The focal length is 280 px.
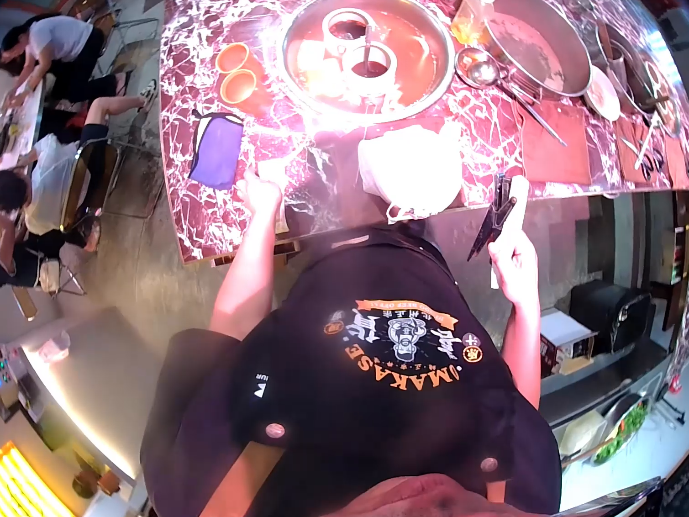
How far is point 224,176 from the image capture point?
1.985 ft

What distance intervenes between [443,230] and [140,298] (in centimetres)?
184.1

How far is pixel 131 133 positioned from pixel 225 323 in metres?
1.797

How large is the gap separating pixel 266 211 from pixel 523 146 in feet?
2.030

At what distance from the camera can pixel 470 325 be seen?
0.290 metres

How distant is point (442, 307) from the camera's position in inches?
12.51

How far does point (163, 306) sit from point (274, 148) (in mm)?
1411

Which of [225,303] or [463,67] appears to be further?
[463,67]

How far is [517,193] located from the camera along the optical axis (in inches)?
11.90

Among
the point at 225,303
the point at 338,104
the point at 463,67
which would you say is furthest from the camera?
the point at 338,104

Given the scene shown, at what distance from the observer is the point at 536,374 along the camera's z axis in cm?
35.5

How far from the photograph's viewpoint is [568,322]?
1.186 meters

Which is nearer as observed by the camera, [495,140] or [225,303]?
[225,303]

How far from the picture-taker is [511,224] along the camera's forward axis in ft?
1.080

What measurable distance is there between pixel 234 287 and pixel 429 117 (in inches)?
21.31

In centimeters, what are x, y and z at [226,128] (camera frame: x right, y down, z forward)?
(-28.7, -32.2, 59.4)

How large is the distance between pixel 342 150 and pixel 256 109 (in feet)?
0.749

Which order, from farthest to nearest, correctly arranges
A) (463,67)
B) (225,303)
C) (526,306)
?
(463,67) → (225,303) → (526,306)

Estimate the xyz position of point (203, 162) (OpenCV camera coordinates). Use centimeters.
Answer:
(-35.0, -24.3, 61.0)

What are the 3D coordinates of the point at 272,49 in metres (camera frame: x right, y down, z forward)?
(-0.174, -0.528, 0.544)

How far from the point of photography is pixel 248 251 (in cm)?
46.9

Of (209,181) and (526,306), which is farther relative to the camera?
(209,181)

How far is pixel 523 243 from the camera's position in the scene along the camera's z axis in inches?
13.32
